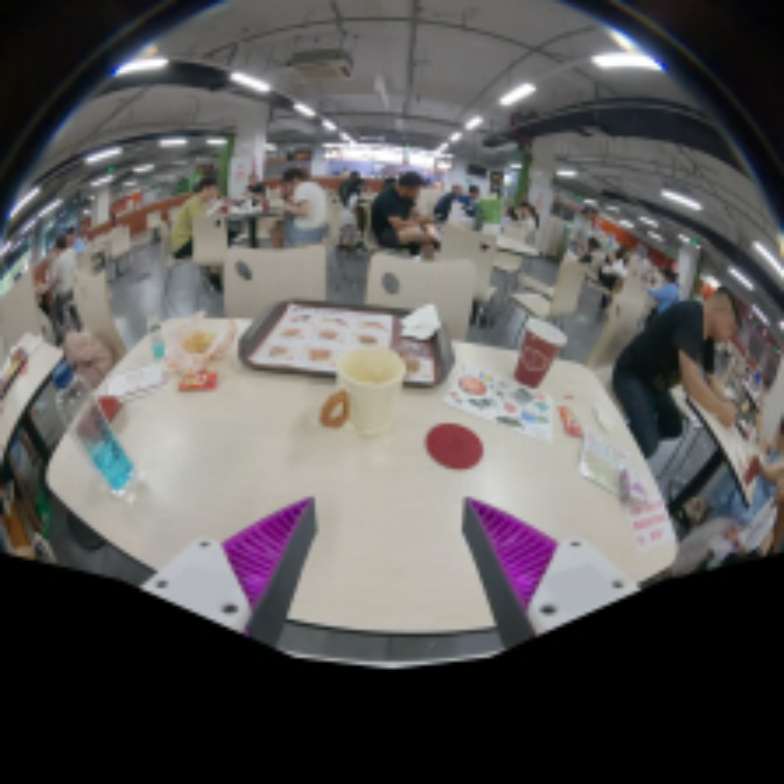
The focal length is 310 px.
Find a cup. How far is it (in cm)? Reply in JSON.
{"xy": [372, 369], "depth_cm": 45.7}
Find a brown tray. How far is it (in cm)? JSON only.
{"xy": [439, 348], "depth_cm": 62.2}
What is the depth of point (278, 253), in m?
0.82
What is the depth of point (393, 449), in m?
0.43
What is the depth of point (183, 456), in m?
0.36
